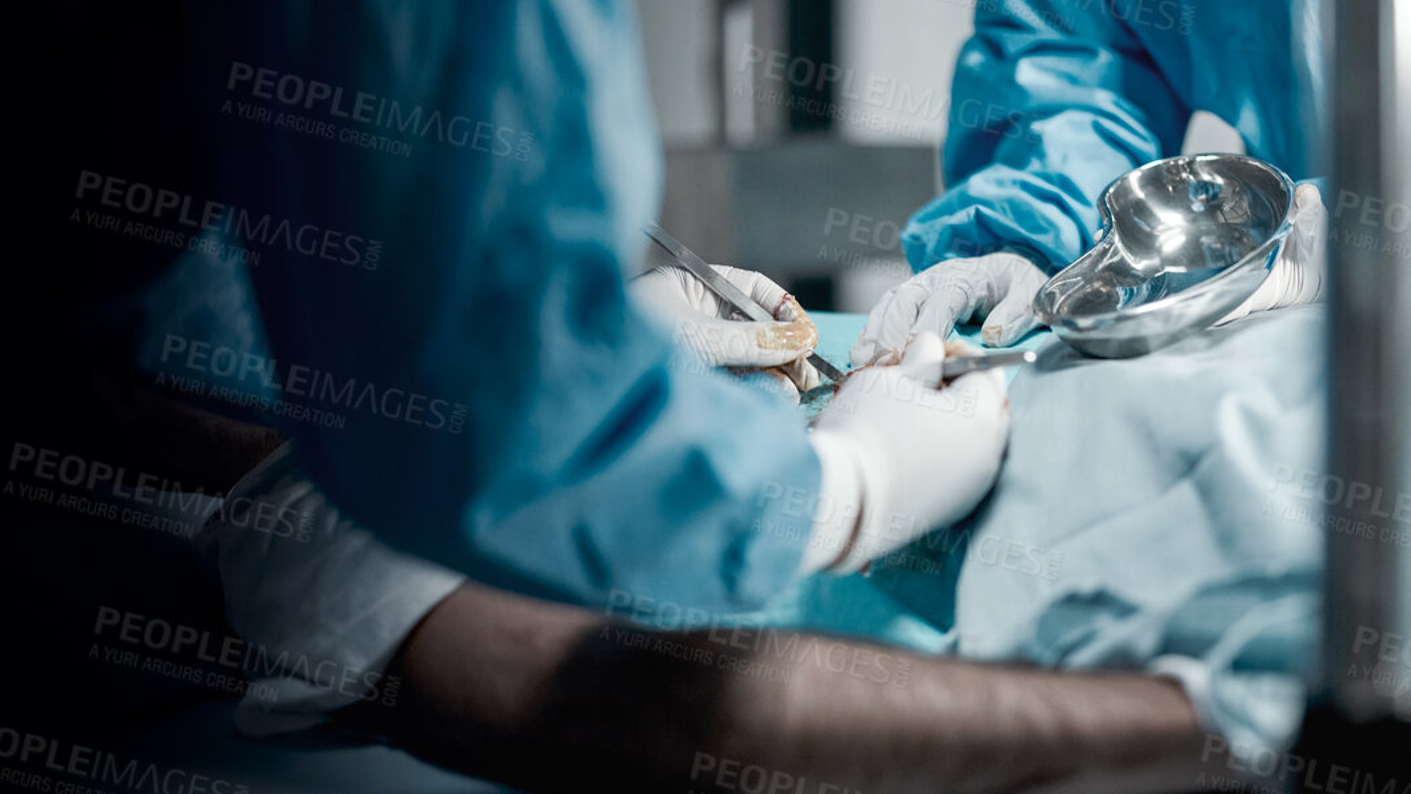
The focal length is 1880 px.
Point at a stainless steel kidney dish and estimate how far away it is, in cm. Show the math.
Position in the image: (1171, 254)
Edge pixels: (1059, 335), (1282, 175)
Size in pixels = √((1282 - 1059)² + (335 - 175)²) = 274 px
True size ≈ 23.6 cm
Distance from the camera = focal length × true size / size in pixels = 1880 × 23.6 / 274 = 161.9 cm
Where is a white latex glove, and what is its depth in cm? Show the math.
Position in the image: (902, 457)
Edge pixels: (814, 567), (968, 374)
Size in pixels = √((968 - 814)² + (567 - 374)²) = 247 px
True size ≈ 15.8 cm
Distance from the camera = focal length × true size / size in pixels = 1880 × 15.8 / 247 = 120.3 cm
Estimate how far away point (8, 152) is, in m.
1.14
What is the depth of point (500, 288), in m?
1.00
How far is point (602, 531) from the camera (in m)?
1.04
